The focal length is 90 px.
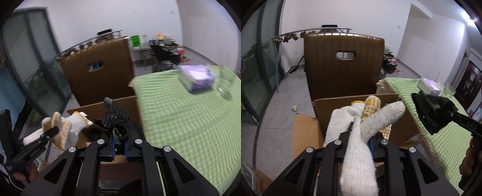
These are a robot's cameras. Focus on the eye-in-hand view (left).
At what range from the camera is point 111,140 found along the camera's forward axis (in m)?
0.08

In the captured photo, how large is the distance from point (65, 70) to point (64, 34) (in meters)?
1.98

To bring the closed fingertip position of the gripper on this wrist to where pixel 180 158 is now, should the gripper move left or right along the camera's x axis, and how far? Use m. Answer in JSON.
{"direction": "right", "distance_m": 0.045}

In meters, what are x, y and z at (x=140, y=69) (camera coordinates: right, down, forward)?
(0.439, -0.666, 1.924)

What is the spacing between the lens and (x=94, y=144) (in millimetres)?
73

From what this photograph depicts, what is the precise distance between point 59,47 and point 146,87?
7.145ft

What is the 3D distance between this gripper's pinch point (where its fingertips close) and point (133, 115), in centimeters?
24.4

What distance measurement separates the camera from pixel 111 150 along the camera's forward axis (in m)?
0.07

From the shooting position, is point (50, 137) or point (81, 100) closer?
point (50, 137)

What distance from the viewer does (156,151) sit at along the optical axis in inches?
2.70

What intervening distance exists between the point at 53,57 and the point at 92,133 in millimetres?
1561

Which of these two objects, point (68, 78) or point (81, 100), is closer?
point (68, 78)

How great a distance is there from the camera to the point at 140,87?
1.077ft

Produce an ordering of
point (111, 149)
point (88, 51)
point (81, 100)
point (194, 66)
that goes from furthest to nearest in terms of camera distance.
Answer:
1. point (81, 100)
2. point (88, 51)
3. point (194, 66)
4. point (111, 149)

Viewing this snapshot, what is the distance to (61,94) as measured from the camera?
5.329 ft

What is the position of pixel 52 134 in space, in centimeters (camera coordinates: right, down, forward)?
(-14.4, 7.5, 15.0)

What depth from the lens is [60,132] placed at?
16.7cm

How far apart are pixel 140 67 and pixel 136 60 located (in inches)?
12.04

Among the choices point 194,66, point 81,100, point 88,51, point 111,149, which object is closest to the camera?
point 111,149

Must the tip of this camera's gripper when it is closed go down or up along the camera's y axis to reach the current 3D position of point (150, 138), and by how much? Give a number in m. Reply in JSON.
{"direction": "down", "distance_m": 0.051}

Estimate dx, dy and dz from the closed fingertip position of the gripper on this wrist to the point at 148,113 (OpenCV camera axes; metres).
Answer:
(0.077, 0.001, 0.114)

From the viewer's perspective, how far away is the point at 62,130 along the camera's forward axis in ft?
0.56

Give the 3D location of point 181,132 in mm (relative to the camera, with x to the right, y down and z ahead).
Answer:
(148, 77, 177)

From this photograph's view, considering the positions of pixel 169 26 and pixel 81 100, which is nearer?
pixel 81 100

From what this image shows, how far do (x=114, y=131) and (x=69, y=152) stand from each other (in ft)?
0.15

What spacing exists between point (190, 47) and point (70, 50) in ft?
12.78

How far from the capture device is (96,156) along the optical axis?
0.06m
